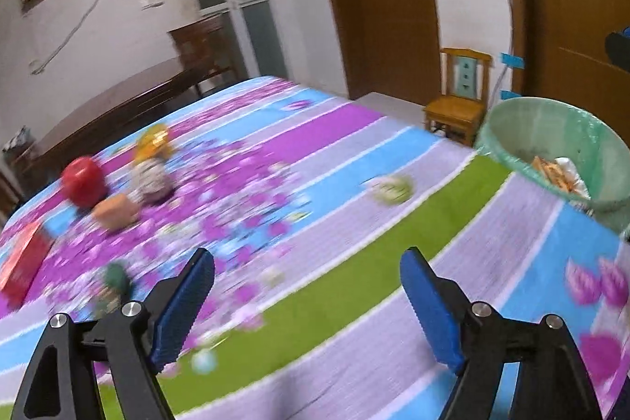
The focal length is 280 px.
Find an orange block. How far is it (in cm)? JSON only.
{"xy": [116, 212], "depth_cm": 27.3}
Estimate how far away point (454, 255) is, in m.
0.17
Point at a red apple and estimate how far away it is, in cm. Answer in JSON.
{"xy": [82, 181], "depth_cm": 31.7}
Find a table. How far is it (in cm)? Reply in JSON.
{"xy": [354, 299], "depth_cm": 16.8}
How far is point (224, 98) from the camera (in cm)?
56.9
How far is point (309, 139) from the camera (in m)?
0.35
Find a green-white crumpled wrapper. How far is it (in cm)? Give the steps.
Position in the image: (394, 189)
Opposite edges: (368, 189), (414, 189)
Size in pixels = 414 - 368 = 46 px
True size: about 4.2 cm
Distance from the camera = focal length * true size / size in pixels = 280 * 4.2 / 46 = 25.6 cm
